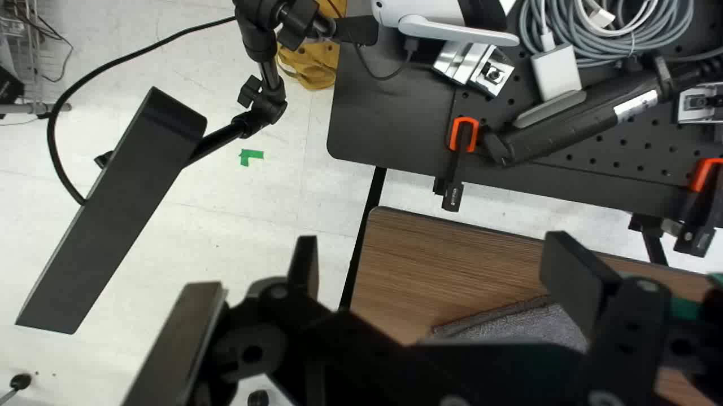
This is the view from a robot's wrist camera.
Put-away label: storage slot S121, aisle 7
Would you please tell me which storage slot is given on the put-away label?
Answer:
The label gives storage slot S121.
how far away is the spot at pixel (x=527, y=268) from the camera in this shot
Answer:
approximately 54.0 cm
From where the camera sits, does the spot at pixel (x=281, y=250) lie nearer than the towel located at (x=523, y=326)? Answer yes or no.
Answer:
no
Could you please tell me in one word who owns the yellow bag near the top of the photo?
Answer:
Unknown
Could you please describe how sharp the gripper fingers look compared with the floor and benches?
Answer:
Slightly blurry, out of focus.
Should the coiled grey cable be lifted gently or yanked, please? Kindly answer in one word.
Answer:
Gently
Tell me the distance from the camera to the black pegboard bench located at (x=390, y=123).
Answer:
approximately 53.5 cm
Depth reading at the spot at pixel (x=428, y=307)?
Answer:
approximately 57.5 cm
